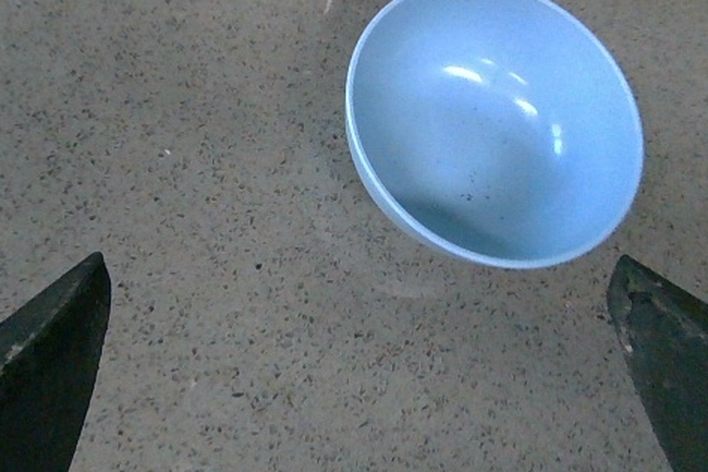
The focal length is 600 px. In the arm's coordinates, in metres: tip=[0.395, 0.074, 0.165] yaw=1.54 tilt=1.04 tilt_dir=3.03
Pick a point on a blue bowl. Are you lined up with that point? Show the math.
Blue bowl: at (496, 135)
Where the gripper would land if lowered vertically: (255, 398)
Offset right in the image: about 0.116 m
Offset up in the image: about 0.128 m
Image right, in the arm's axes = (cos(yaw), sin(yaw)) = (cos(1.54), sin(1.54)) = (0.031, 1.000)
Image up, in the arm's axes = (-sin(yaw), cos(yaw)) = (-1.000, 0.031)
Move = offset right * image right + offset up * image up = 0.116 * (0.031, 1.000) + 0.128 * (-1.000, 0.031) = (-0.124, 0.120) m
New position = tip + move = (0.395, 0.074) + (-0.124, 0.120) = (0.271, 0.194) m
Length of the move = sqrt((-0.124)^2 + 0.120^2) = 0.173 m
Lined up (within 0.02 m)? 0.173 >= 0.02, so no
